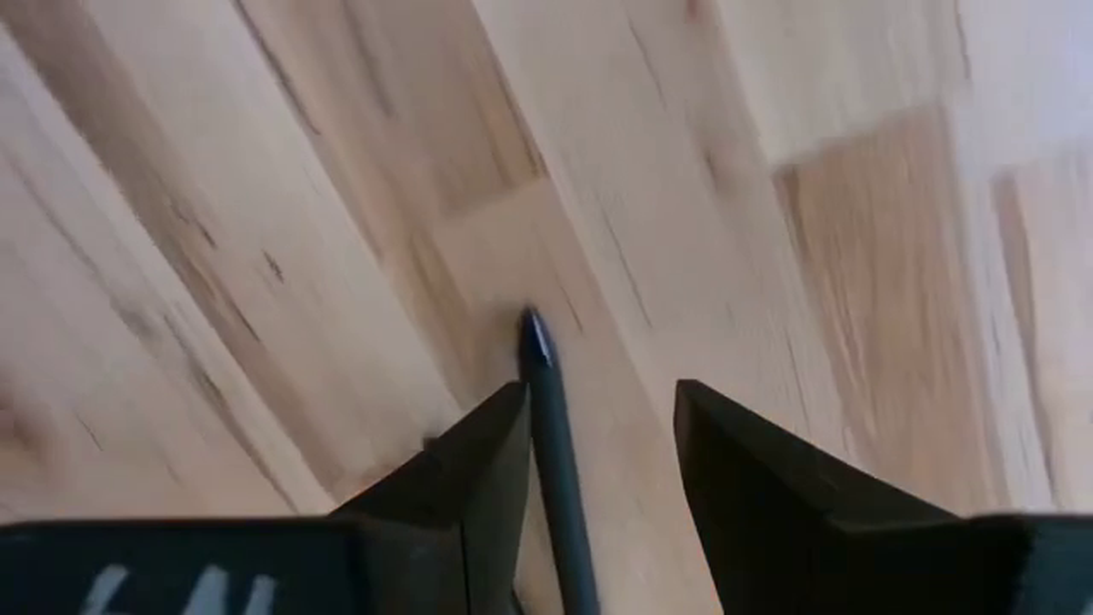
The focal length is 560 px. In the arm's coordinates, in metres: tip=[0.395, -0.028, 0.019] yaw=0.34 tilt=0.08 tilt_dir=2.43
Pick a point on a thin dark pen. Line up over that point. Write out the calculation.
Thin dark pen: at (550, 434)
Where the gripper would land: (601, 353)
Gap right in the picture ≈ -0.012 m
Gap up in the picture ≈ -0.020 m
Picture right, in the arm's axes = (cos(yaw), sin(yaw)) = (cos(0.34), sin(0.34)) = (0.943, 0.333)
Picture up, in the arm's axes = (-sin(yaw), cos(yaw)) = (-0.333, 0.943)
Move = gap right * picture right + gap up * picture up = -0.012 * (0.943, 0.333) + (-0.020) * (-0.333, 0.943) = (-0.005, -0.023) m
New position = tip + move = (0.395, -0.028) + (-0.005, -0.023) = (0.390, -0.051) m
Distance to move = sqrt((-0.005)^2 + (-0.023)^2) = 0.024 m
Lined up already (within 0.02 m)? 0.024 >= 0.02, so no
